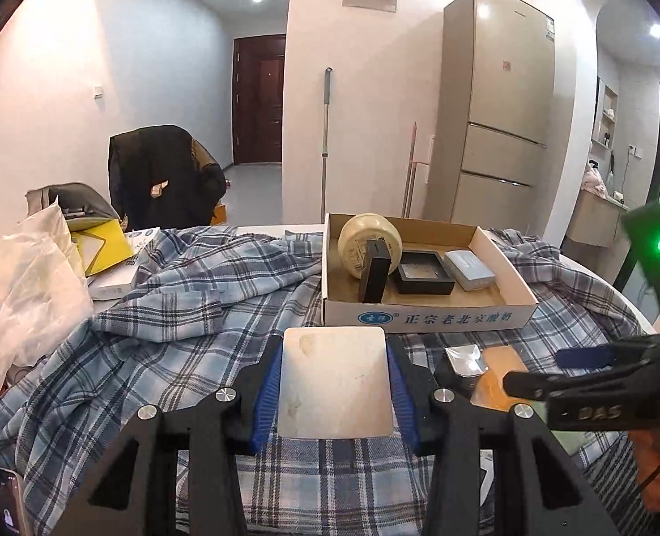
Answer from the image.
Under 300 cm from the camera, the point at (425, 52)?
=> Yes.
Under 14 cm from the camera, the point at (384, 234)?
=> No.
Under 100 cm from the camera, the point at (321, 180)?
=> No.
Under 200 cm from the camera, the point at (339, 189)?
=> Yes.
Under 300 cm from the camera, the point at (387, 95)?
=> Yes.
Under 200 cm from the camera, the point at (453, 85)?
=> Yes.
